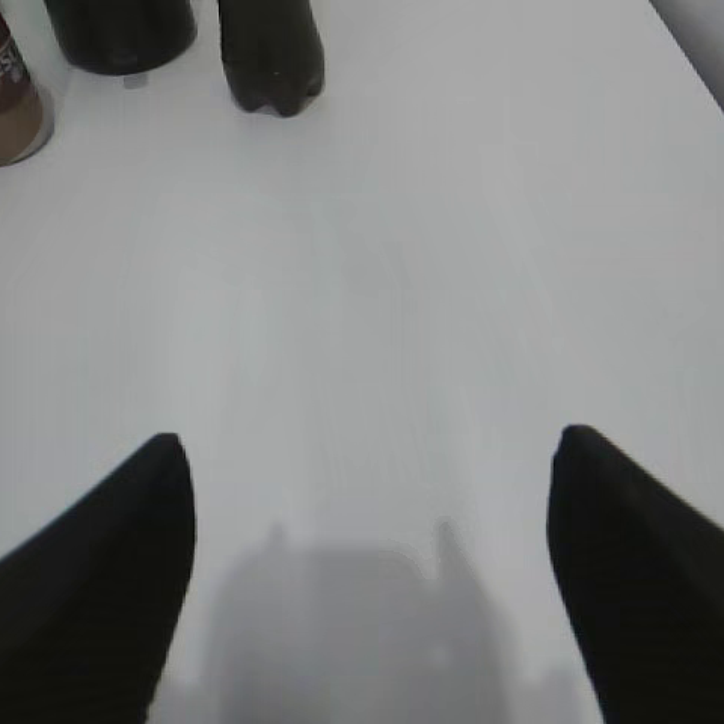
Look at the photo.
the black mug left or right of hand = Left
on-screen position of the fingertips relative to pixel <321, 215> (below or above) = Below
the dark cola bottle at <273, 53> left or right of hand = Left
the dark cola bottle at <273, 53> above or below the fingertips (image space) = Above
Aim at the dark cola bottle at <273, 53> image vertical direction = Up
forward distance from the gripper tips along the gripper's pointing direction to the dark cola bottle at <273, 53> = 0.334 m
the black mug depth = 0.441 m
